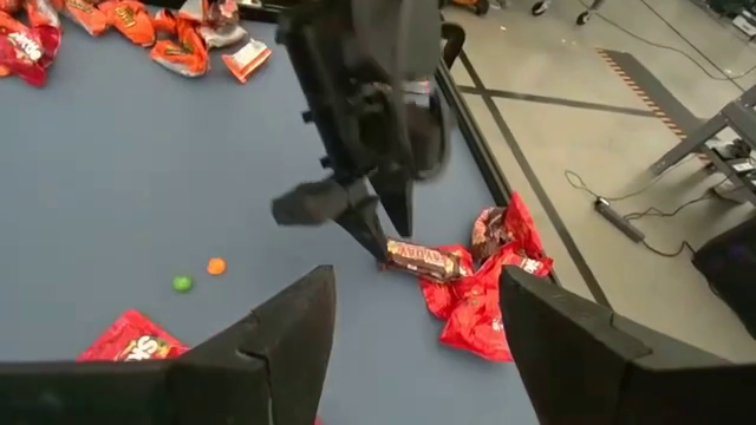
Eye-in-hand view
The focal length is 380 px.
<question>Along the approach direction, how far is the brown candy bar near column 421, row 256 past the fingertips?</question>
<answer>Close to 0.263 m.</answer>
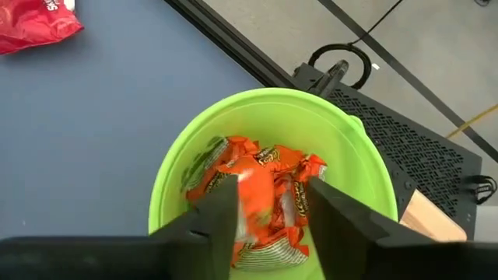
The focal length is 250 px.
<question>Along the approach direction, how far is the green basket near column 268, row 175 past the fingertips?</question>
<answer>Close to 0.068 m.</answer>
